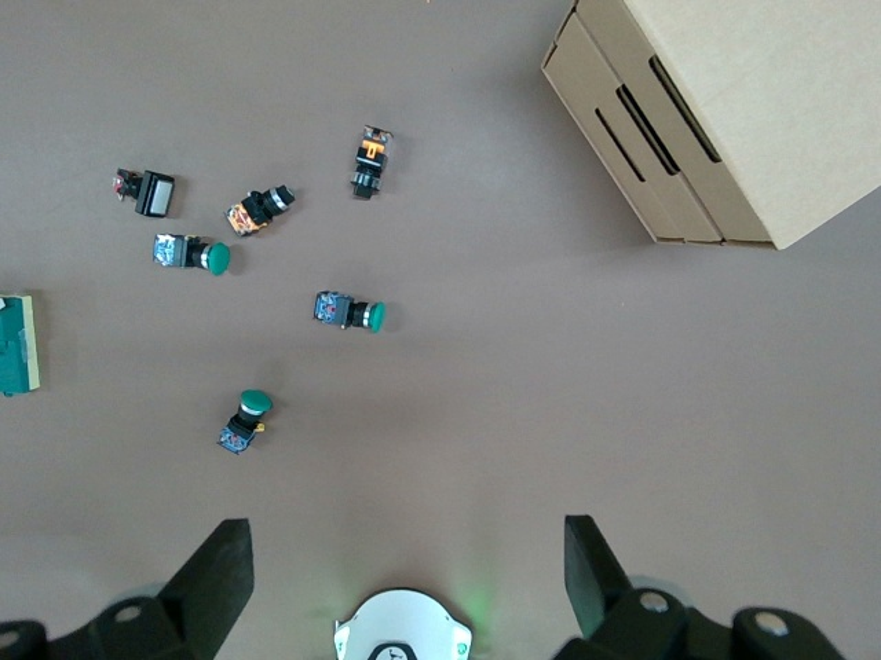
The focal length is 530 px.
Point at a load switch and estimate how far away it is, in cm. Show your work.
Location: (15, 344)
Edges: (19, 296), (19, 393)
Apparent size = 393 - 296 = 97 px
Real size: about 12.2 cm
Depth = focal length * real size / apparent size = 530 * 12.2 / 97 = 66.7 cm
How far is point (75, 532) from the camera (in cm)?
73.0
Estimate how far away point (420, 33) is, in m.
0.596
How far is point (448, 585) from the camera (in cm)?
73.1
